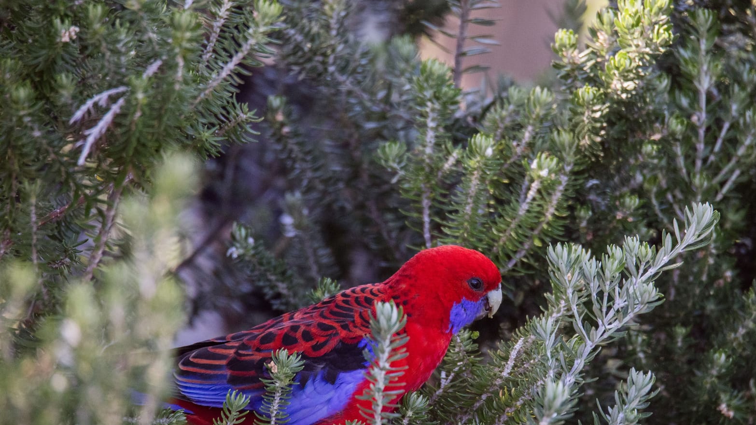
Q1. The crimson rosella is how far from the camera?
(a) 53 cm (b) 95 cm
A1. a

